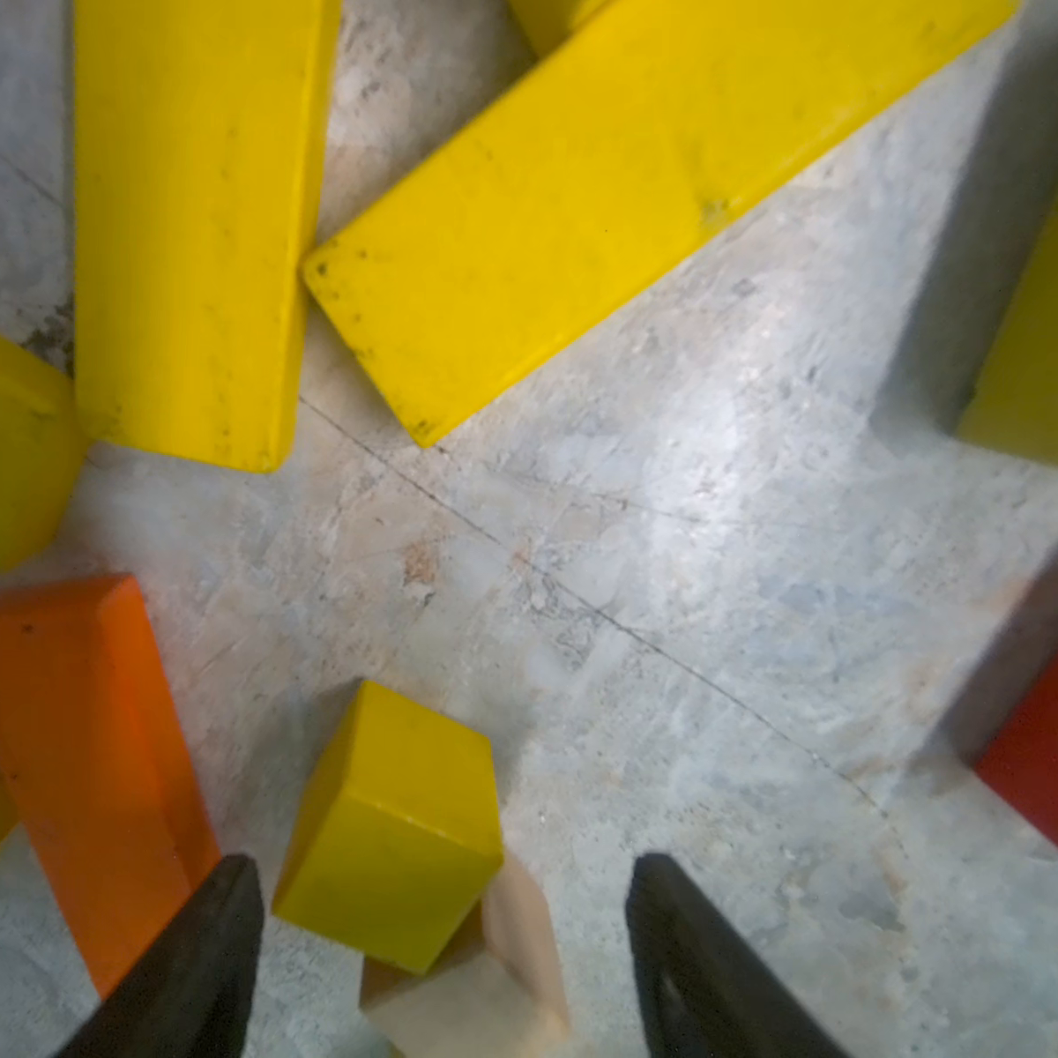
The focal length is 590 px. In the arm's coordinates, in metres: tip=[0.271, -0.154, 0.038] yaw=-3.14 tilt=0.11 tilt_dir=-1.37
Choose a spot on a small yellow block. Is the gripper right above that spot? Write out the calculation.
Small yellow block: at (395, 823)
Spot straight below the gripper: (445, 869)
Error right in the picture ≈ -0.007 m
Error up in the picture ≈ 0.009 m
Picture right, in the arm's axes = (cos(yaw), sin(yaw)) = (cos(-3.14), sin(-3.14)) = (-1.000, -0.002)
Picture up, in the arm's axes = (-sin(yaw), cos(yaw)) = (0.002, -1.000)
Move = error right · picture right + error up · picture up = -0.007 · (-1.000, -0.002) + 0.009 · (0.002, -1.000) = (0.007, -0.009) m
New position = tip + move = (0.271, -0.154) + (0.007, -0.009) = (0.278, -0.163) m
Length of the move = √(0.007² + (-0.009)²) = 0.011 m
Lined up (within 0.02 m)? 0.011 < 0.02, so yes
